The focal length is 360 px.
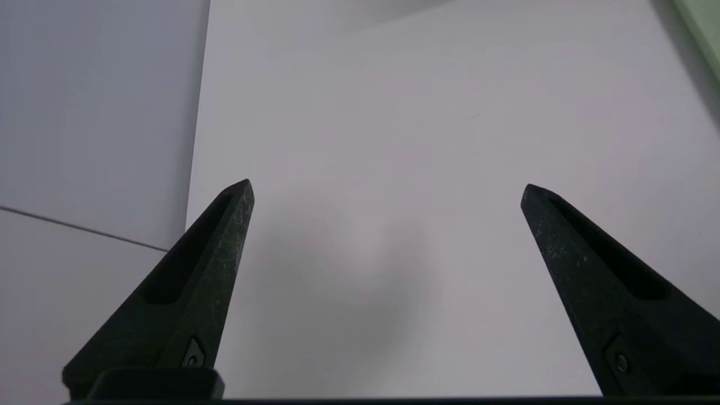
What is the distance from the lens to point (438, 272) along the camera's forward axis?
25.4 cm

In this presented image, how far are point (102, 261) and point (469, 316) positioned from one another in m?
0.274

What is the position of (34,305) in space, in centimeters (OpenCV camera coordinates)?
(-20.8, 6.4, 23.0)

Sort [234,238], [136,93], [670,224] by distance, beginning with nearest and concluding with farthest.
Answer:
[234,238]
[670,224]
[136,93]

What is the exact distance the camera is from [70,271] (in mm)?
253

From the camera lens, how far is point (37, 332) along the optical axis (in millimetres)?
229

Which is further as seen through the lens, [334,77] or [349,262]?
[334,77]

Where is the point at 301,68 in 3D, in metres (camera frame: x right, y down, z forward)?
(-0.059, -0.138, 0.367)

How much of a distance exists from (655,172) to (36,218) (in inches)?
15.89

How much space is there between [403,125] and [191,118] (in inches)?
9.63

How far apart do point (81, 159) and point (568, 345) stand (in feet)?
1.184

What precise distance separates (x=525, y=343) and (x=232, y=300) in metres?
0.224

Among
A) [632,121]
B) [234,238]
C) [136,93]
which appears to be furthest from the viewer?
[136,93]

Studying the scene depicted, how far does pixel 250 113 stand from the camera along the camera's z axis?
370 millimetres

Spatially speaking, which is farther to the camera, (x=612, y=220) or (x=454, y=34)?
(x=454, y=34)

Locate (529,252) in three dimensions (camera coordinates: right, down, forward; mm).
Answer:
(112, 31, 238)

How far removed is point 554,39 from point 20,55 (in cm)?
39.0

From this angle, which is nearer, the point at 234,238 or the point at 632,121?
the point at 234,238

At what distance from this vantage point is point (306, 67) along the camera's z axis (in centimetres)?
36.5

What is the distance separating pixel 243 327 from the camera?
11.48 inches

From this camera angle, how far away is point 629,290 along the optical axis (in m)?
0.081

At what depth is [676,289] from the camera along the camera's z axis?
7.7 cm

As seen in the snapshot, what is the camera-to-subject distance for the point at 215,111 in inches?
15.35
